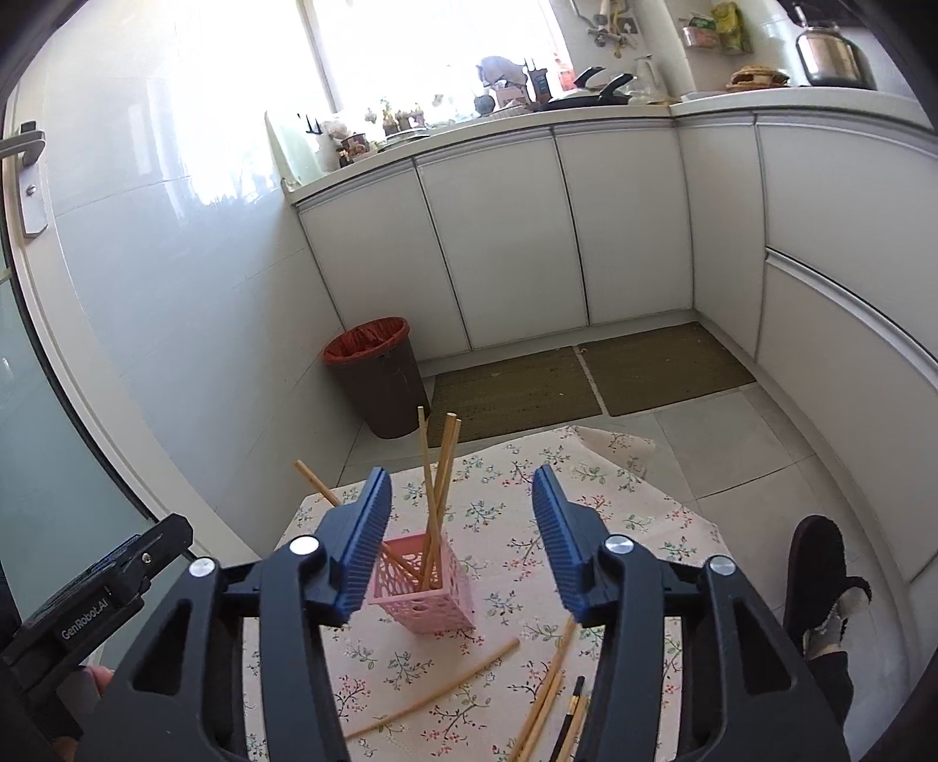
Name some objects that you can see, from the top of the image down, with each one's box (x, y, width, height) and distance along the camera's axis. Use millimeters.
1. black frying pan: [541, 67, 93, 43], 760 mm
2. brown trash can: [323, 317, 106, 121], 907 mm
3. green floor mat: [580, 323, 175, 93], 980 mm
4. green floor mat: [429, 347, 172, 100], 1050 mm
5. wooden chopstick: [417, 406, 23, 182], 307 mm
6. wooden chopstick: [421, 418, 40, 172], 298 mm
7. floral tablecloth: [244, 426, 484, 336], 292 mm
8. pink plastic basket: [368, 533, 106, 101], 287 mm

